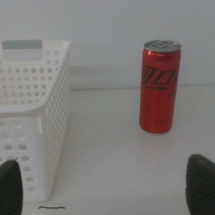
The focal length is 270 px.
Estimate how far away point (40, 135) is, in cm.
28.6
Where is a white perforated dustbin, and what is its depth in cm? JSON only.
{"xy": [48, 119], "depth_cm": 30.8}
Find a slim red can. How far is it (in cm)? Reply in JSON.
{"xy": [160, 86], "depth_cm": 40.8}
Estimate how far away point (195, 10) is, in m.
0.57
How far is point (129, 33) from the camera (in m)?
0.58
